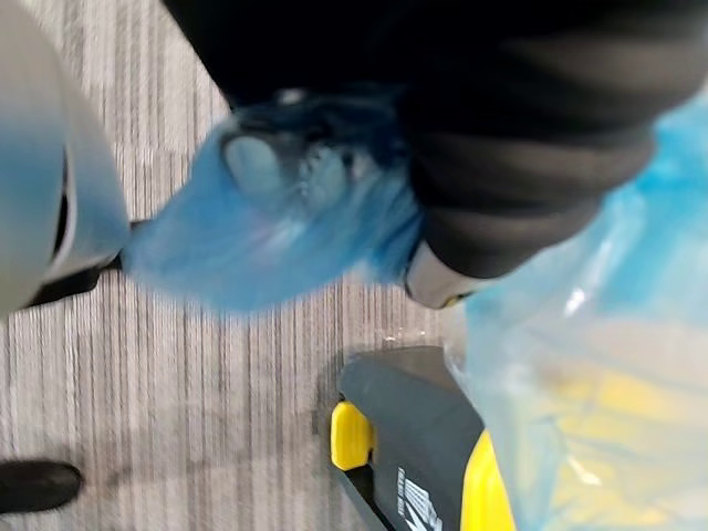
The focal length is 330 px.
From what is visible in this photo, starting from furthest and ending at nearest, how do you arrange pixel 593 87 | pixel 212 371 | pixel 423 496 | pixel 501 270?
pixel 212 371 > pixel 423 496 > pixel 501 270 > pixel 593 87

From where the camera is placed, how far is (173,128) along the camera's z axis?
0.527m

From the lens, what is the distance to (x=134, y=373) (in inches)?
20.13

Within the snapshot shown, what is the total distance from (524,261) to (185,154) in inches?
23.35

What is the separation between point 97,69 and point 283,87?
61.0 cm

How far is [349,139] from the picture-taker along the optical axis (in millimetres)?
77

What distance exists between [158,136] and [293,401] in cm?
50.0

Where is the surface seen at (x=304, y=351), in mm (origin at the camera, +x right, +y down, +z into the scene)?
(-114, 146, 636)

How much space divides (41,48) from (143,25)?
566mm

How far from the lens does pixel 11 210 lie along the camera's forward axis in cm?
10.0

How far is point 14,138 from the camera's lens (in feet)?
0.309

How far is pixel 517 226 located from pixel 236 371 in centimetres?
60.0

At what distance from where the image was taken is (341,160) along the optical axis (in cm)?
7.9

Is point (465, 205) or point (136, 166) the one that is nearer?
point (465, 205)

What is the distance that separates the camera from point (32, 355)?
456 mm

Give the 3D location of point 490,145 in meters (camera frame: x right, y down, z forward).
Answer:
(0.021, -0.021, 0.054)

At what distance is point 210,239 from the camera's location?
9.7cm

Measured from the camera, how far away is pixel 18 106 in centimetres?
9.2

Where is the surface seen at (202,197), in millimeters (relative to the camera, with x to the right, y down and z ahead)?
(-43, -21, 89)

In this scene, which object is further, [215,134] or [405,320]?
[405,320]

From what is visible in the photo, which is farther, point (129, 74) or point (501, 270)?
point (129, 74)

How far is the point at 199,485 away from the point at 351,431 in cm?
26.4

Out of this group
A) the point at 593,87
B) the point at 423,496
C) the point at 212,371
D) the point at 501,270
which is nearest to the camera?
the point at 593,87
